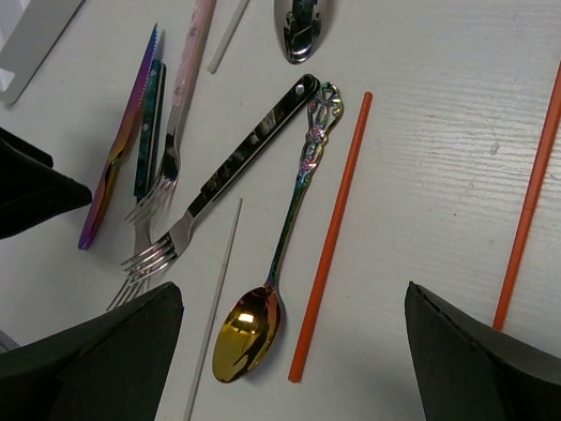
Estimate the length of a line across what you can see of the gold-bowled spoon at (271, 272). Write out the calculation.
True size ≈ 19.3 cm
Edges: (229, 381), (340, 98)
Apparent size = √((340 − 229)² + (381 − 98)²) = 304 px
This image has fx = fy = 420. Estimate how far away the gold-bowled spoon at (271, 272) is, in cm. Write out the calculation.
Depth = focal length × true size / apparent size = 420 × 19.3 / 304 = 26.7 cm
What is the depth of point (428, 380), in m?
0.12
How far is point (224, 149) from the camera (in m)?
0.31
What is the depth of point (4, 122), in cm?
50.0
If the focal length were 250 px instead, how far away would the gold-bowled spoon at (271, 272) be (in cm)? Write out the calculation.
Depth = focal length × true size / apparent size = 250 × 19.3 / 304 = 15.9 cm
